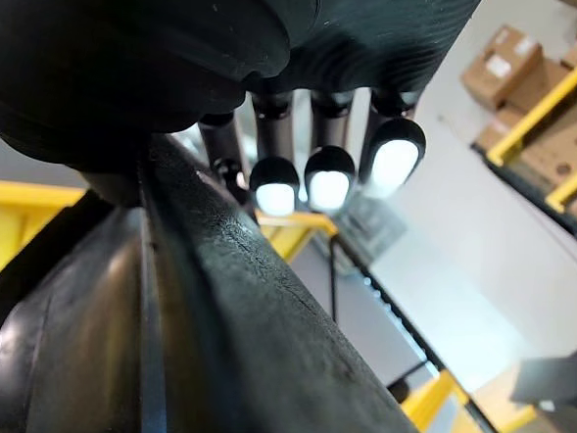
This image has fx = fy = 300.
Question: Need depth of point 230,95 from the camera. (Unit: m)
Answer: 0.068 m.

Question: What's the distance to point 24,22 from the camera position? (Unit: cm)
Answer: 3.9 cm.

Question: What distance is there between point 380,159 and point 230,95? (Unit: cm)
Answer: 6.6 cm.

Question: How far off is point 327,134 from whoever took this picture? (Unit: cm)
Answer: 12.5 cm.

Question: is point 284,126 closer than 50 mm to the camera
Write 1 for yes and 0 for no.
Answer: 0

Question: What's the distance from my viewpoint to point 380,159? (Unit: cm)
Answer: 11.3 cm.

